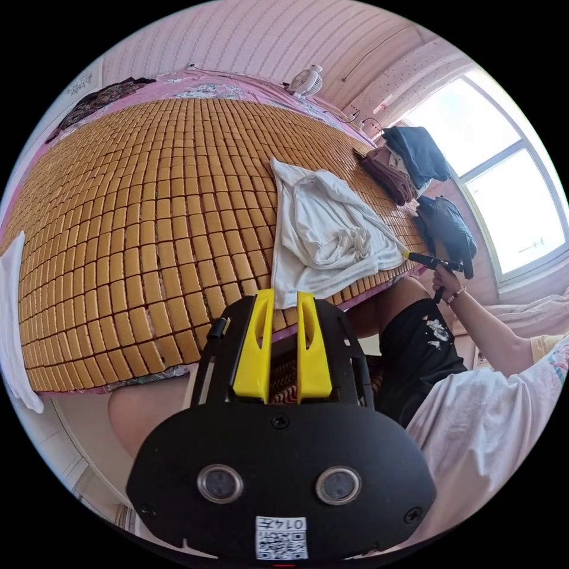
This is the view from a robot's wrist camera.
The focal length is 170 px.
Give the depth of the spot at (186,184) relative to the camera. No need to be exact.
0.20 m

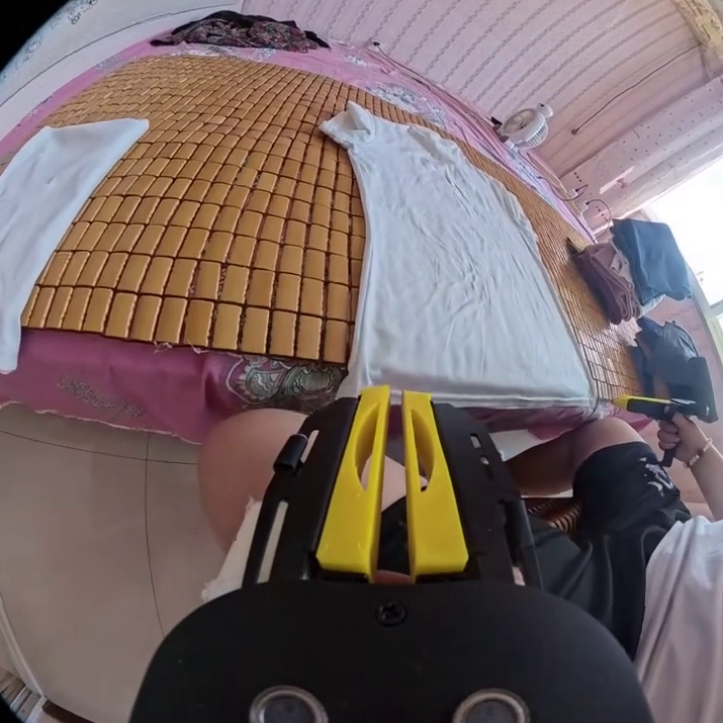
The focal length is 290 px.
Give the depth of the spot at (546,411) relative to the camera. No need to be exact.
0.39 m

